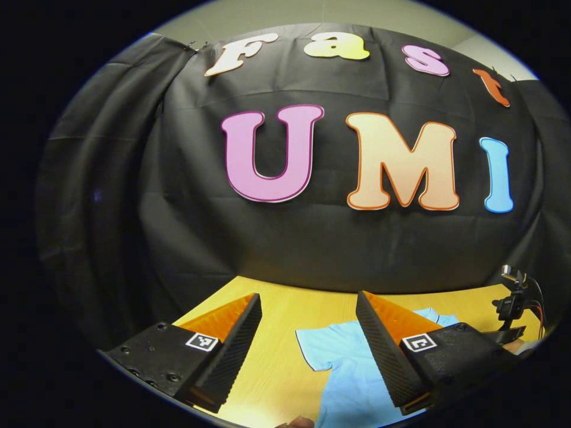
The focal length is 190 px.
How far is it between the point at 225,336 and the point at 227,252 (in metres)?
0.591

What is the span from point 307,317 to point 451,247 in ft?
1.560

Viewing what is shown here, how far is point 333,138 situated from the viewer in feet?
1.510

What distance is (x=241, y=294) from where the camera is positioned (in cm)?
54.4

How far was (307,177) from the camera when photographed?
0.492 metres

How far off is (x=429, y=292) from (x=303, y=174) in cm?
58.7

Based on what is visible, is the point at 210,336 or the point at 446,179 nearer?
the point at 210,336

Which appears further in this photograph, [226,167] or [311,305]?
[226,167]

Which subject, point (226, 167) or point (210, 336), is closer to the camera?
point (210, 336)

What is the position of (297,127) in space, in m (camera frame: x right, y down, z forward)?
(0.026, -0.269, 0.472)

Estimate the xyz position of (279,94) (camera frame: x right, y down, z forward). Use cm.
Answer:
(-3.4, -43.0, 49.2)

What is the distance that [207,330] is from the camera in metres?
0.083

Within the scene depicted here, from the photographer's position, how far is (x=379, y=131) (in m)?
0.417

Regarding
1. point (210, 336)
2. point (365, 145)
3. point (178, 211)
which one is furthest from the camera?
point (178, 211)

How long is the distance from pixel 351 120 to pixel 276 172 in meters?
0.265

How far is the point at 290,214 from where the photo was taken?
0.532m

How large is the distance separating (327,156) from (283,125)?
16.8cm

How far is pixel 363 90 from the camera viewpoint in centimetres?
42.3

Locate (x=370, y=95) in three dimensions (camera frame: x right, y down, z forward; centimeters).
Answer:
(23.5, -40.6, 41.9)

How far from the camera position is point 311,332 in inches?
14.41

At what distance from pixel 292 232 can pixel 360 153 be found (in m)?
0.311

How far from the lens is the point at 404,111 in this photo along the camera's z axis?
393 mm

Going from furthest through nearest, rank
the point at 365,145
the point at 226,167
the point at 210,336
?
the point at 226,167 → the point at 365,145 → the point at 210,336
